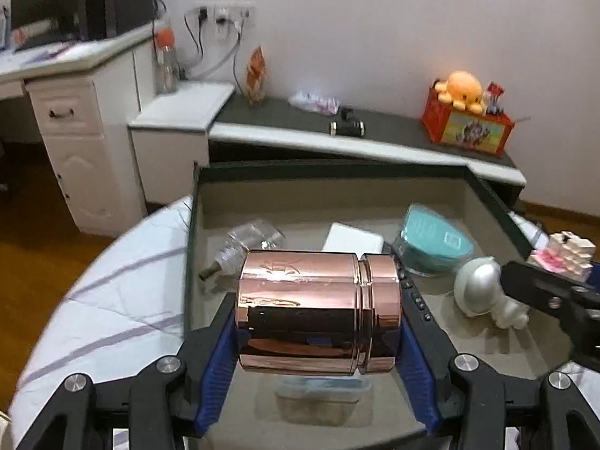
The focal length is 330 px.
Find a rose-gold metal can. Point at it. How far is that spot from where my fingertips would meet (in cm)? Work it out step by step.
Where the fingertips would meet: pixel (312, 300), depth ≈ 13.1 cm
Rose-gold metal can: pixel (310, 312), depth ≈ 9.6 cm
Ahead = object depth - fingertip depth = 9.6 - 13.1 = -3.5 cm
Right of the fingertips ≈ -0.1 cm
Down from the fingertips ≈ -0.6 cm
Straight-line distance = sqrt(ahead^2 + right^2 + down^2) = sqrt((-3.5)^2 + (-0.1)^2 + (-0.6)^2) = 3.6 cm
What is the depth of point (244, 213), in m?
0.302
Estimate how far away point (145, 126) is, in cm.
100.0
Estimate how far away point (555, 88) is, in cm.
116.4
